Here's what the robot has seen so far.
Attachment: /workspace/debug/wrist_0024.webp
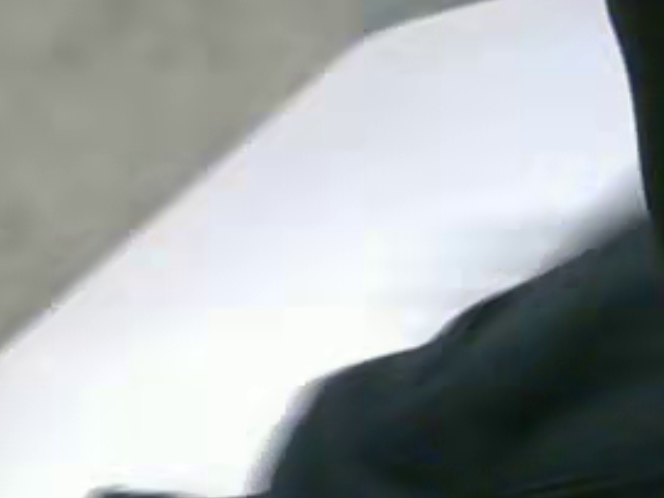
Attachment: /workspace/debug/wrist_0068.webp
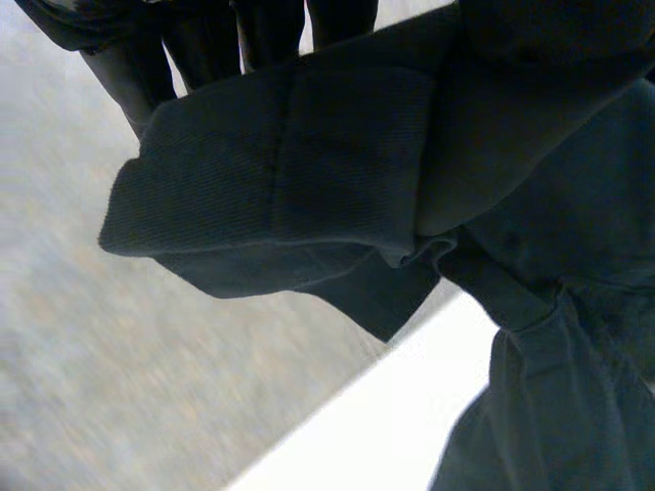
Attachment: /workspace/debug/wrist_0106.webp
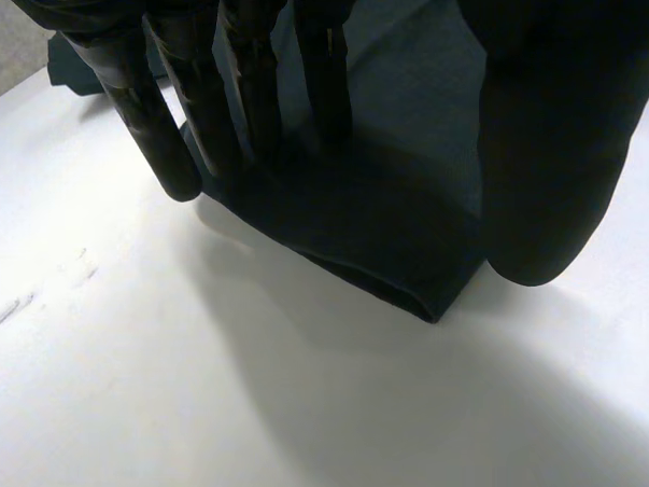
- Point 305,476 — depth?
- I'd say 16.7 cm.
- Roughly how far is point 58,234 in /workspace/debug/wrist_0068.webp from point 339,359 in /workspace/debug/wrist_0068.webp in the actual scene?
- About 50.2 cm apart.
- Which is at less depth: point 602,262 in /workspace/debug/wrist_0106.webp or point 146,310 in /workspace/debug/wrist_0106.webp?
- Point 602,262 in /workspace/debug/wrist_0106.webp, it seems.
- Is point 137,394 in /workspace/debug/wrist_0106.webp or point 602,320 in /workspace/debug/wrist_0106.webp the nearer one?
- It looks like point 602,320 in /workspace/debug/wrist_0106.webp is nearer.
